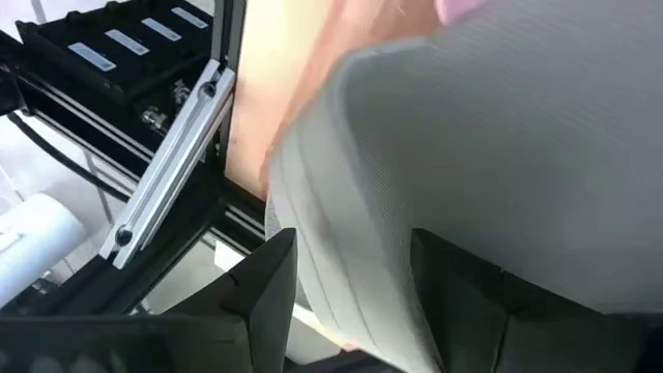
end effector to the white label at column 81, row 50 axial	224 millimeters
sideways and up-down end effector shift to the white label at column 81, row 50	left: 232 millimeters and up: 65 millimeters
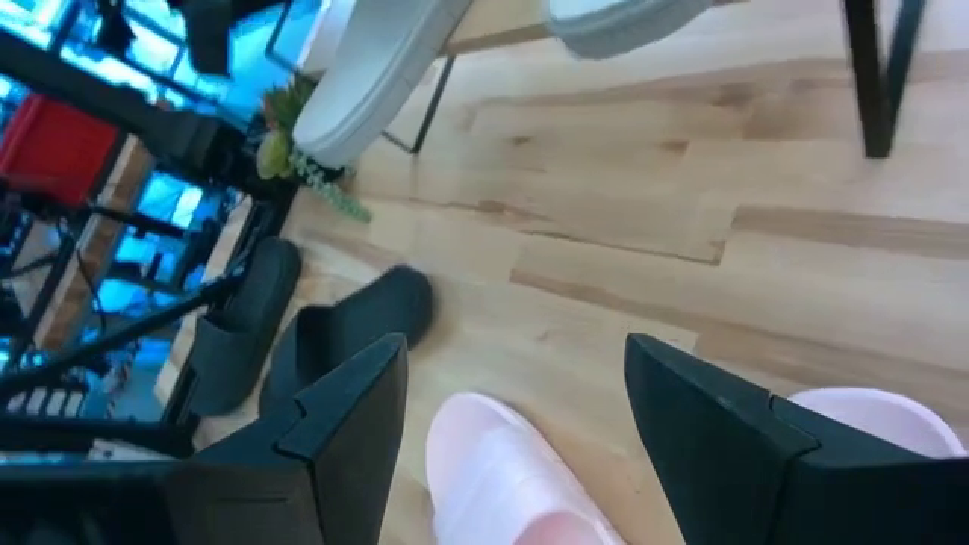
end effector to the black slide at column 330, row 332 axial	340 millimeters
